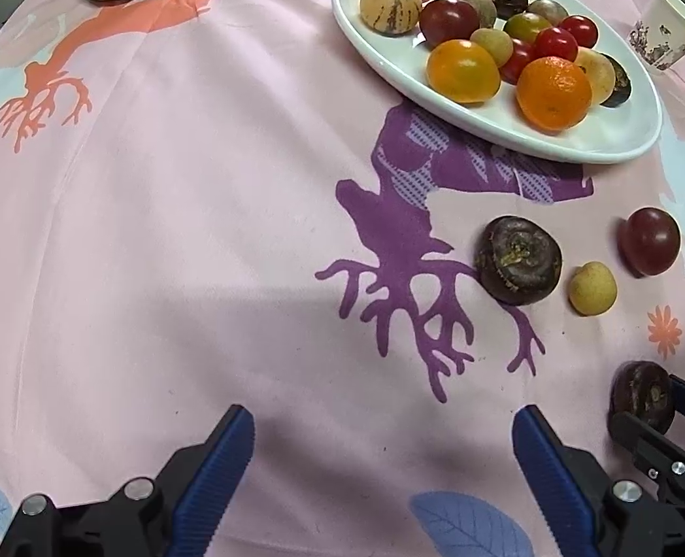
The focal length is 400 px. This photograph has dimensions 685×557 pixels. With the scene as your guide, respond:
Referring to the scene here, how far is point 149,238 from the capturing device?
18.1 cm

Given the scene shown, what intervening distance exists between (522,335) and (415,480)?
85mm

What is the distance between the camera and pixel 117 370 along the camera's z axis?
0.516 feet

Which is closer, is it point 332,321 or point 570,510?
point 570,510

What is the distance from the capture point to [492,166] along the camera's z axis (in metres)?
0.21

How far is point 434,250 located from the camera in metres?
0.19

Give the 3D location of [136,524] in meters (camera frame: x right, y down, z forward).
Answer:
(-0.043, 0.049, 0.063)

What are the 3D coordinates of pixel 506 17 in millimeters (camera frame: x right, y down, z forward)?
(130, -222, 264)

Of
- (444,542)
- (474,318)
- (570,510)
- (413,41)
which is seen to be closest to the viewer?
(570,510)

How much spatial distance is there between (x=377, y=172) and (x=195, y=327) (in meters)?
0.12

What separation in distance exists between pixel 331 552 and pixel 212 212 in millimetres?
163

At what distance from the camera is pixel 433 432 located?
160 mm

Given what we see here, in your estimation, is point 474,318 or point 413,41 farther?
point 413,41

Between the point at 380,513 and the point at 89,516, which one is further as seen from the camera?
the point at 380,513

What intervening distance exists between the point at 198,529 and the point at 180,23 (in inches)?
12.15

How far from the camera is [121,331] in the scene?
164mm

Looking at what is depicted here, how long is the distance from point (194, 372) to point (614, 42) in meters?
0.40

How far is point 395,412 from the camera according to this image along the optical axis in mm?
163

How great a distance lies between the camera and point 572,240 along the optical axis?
7.81 inches

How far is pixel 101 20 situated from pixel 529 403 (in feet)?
1.36

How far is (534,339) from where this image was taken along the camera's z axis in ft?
0.58

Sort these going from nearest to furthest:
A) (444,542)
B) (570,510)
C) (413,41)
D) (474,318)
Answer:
(570,510) → (444,542) → (474,318) → (413,41)

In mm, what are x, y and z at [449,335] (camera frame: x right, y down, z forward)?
(48, 26, 176)
